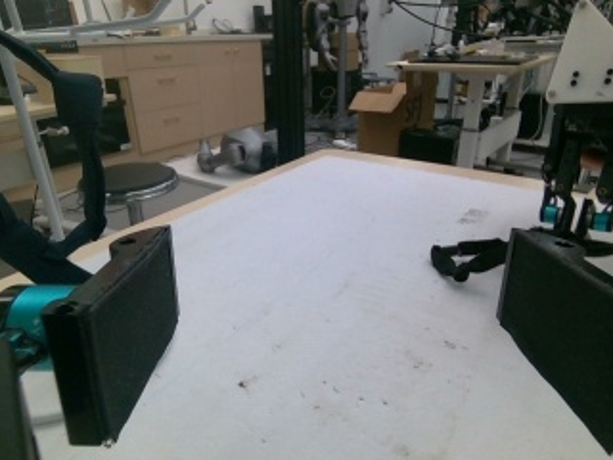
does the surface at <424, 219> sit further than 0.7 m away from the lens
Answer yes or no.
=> No
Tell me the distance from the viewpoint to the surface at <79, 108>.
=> 0.17 m
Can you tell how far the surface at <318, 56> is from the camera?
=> 3.59 m
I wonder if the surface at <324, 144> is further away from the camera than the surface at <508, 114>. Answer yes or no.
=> Yes
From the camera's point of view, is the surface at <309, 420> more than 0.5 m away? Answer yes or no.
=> No
